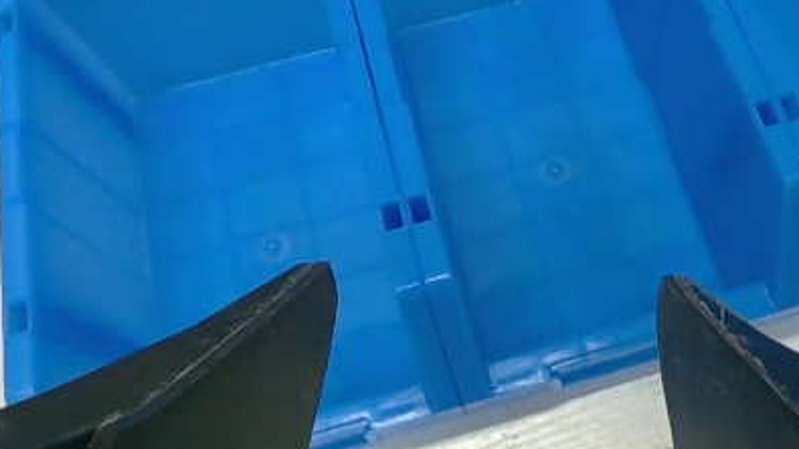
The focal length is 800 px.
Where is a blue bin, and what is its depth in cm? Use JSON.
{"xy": [191, 148], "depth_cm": 43.4}
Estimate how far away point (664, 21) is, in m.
0.38
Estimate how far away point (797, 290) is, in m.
0.34
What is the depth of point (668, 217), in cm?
41.1
